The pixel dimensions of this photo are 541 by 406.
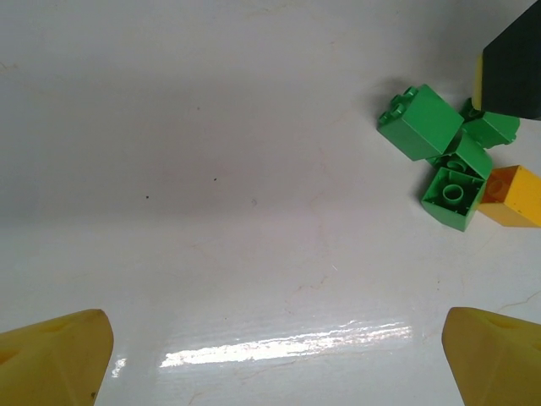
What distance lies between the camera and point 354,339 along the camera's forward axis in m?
0.237

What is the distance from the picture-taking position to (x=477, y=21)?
0.269 metres

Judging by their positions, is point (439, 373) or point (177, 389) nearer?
point (177, 389)

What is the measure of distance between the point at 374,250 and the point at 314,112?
4.30 inches

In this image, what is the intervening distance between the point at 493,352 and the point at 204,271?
171 mm

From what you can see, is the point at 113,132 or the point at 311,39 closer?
the point at 113,132

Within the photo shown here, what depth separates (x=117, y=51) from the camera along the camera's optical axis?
210 mm

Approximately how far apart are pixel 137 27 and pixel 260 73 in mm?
84

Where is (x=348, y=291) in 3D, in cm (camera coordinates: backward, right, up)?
(-23.7, 5.6, -6.3)

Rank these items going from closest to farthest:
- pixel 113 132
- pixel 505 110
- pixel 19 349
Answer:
pixel 19 349 < pixel 505 110 < pixel 113 132

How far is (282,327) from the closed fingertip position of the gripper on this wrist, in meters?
0.142

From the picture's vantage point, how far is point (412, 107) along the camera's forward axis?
21.8 centimetres

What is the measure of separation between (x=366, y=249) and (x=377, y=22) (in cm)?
17.1

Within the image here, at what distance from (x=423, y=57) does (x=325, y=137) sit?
0.106 meters

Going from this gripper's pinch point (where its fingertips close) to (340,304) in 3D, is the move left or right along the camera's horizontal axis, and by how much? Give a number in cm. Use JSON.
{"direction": "right", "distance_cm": 4.8}

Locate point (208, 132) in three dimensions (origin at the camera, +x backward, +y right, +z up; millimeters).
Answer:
(-220, -41, 46)

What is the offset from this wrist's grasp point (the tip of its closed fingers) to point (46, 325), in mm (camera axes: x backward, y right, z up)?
(11, -58, 4)

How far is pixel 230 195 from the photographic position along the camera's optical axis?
0.222 m

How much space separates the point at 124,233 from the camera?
0.207 m

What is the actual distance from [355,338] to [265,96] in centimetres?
18.3

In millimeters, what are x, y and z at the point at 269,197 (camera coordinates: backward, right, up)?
(-227, -1, 4)

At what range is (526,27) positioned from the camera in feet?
0.560

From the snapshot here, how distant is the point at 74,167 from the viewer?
0.663 ft

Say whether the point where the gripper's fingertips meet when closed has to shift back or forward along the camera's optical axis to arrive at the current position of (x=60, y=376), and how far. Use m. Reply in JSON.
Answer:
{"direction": "back", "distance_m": 0.019}

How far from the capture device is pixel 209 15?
0.223 meters

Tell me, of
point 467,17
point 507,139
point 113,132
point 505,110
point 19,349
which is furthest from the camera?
point 467,17

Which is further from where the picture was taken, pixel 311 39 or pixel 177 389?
pixel 311 39
